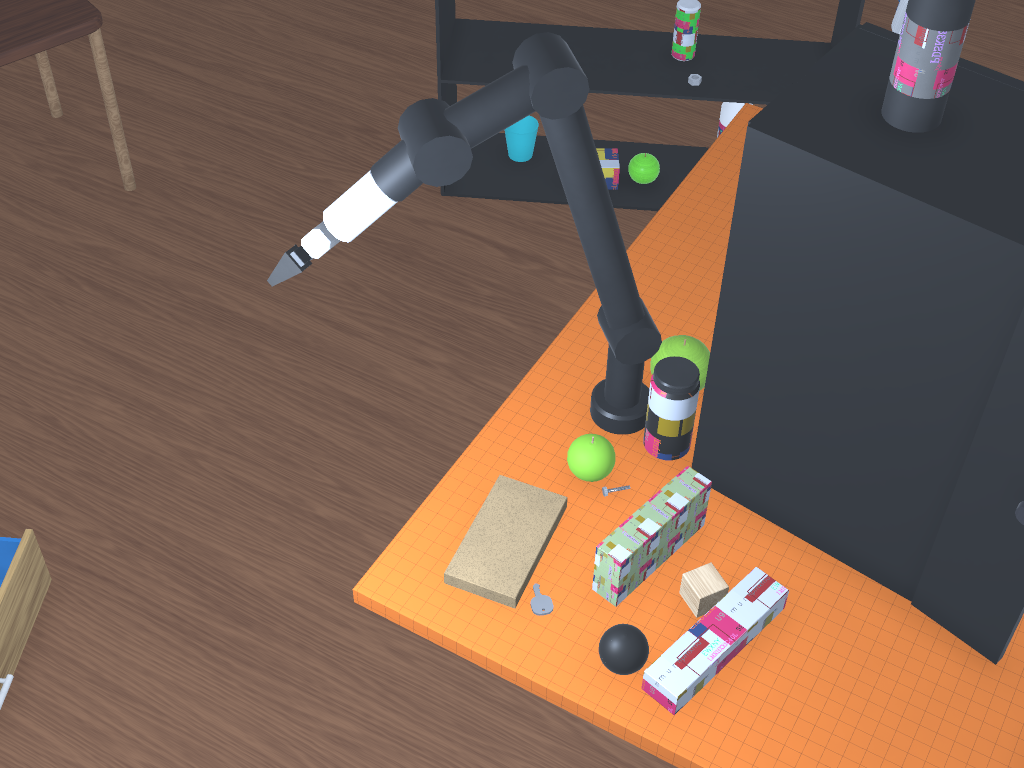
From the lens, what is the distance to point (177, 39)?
147.54 inches

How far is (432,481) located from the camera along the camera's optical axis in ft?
8.77

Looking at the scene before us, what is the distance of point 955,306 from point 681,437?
482 mm

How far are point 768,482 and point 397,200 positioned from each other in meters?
0.58

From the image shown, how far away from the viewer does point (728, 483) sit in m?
1.73

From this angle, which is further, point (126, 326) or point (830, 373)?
point (126, 326)

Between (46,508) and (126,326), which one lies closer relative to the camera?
(46,508)

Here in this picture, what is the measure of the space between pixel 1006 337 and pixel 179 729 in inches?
60.60

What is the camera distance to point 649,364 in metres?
1.91

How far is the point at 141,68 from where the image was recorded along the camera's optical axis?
3648mm

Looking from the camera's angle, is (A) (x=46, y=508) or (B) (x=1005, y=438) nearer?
(B) (x=1005, y=438)

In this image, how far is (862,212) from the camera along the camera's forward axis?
4.440 feet

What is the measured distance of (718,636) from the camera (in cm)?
155.7

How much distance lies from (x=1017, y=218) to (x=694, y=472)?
52.2 cm

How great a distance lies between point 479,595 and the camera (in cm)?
163.5

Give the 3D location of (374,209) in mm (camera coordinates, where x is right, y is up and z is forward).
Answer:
(-143, 181, 1437)

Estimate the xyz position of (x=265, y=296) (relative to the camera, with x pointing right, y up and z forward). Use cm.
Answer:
(-54.2, 19.2, 303.6)
